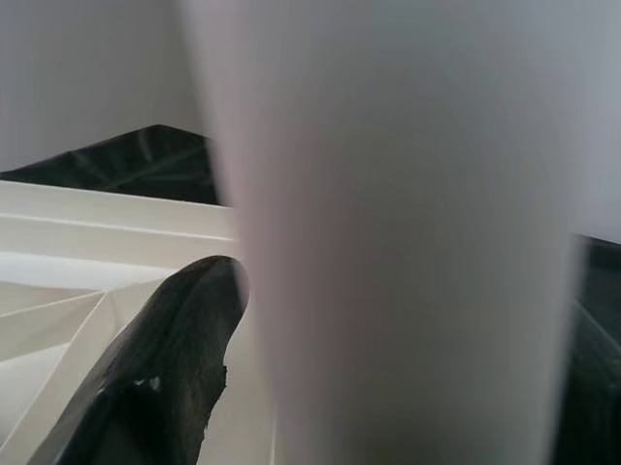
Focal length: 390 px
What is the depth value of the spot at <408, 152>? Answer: About 68mm
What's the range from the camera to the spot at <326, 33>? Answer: About 76mm
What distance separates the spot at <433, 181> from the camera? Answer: About 70mm
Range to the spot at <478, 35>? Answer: About 74mm
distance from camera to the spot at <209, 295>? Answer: About 79mm
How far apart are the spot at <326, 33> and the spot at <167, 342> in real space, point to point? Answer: About 63mm
